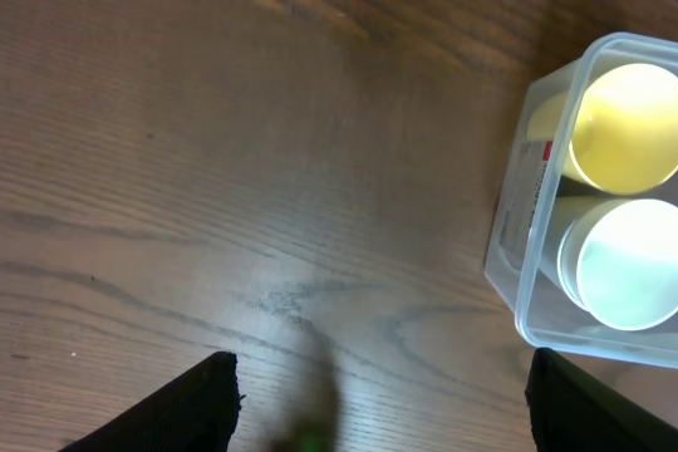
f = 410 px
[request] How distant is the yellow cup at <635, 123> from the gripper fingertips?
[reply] It measures 0.271m.
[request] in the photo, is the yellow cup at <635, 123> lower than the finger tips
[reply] No.
